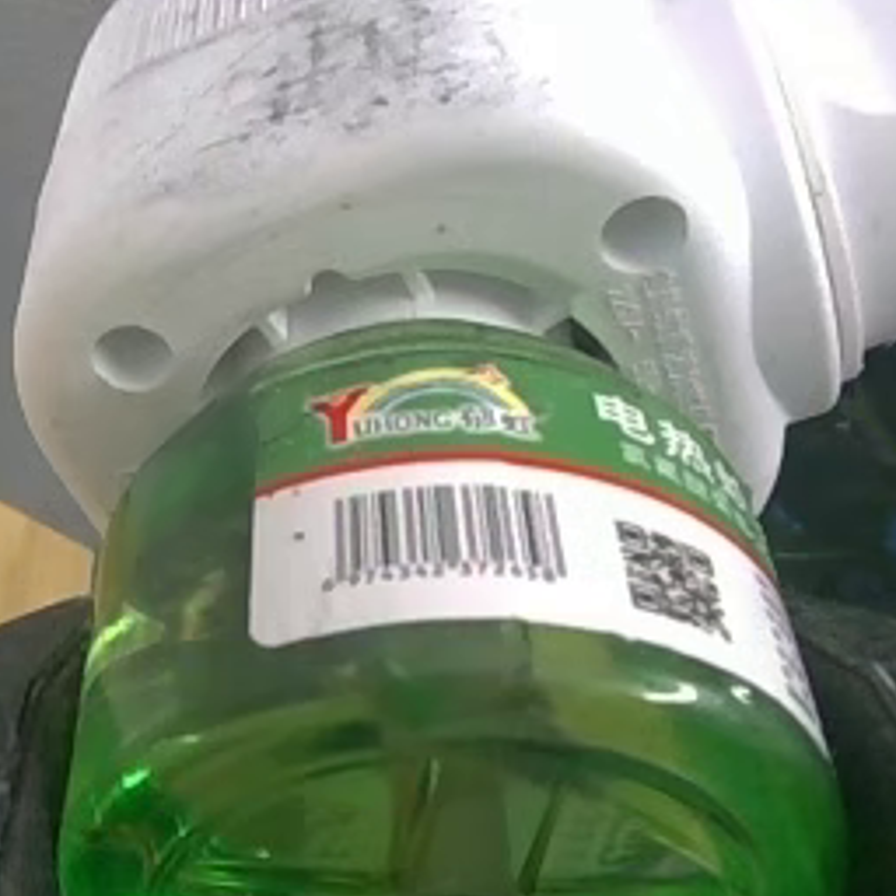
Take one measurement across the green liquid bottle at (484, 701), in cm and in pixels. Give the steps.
Physical size ≈ 3.6 cm
Edge pixels: (82, 701), (806, 701)
Apparent size = 806 − 82 = 724 px
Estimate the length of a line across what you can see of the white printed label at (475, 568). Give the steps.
Physical size ≈ 2.8 cm
Edge pixels: (252, 529), (786, 623)
Apparent size = √((786 − 252)² + (623 − 529)²) = 542 px
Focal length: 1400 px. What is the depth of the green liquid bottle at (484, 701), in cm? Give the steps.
Distance = focal length × physical size / apparent size = 1400 × 3.6 / 724 = 7.0 cm
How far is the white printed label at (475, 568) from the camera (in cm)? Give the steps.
Distance = focal length × physical size / apparent size = 1400 × 2.8 / 542 = 7.2 cm
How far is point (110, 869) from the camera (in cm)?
7.0
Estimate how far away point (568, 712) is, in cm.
6.3
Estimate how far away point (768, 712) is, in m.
0.07
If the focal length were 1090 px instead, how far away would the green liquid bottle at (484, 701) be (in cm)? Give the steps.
Distance = focal length × physical size / apparent size = 1090 × 3.6 / 724 = 5.4 cm
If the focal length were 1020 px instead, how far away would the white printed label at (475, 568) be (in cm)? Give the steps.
Distance = focal length × physical size / apparent size = 1020 × 2.8 / 542 = 5.3 cm
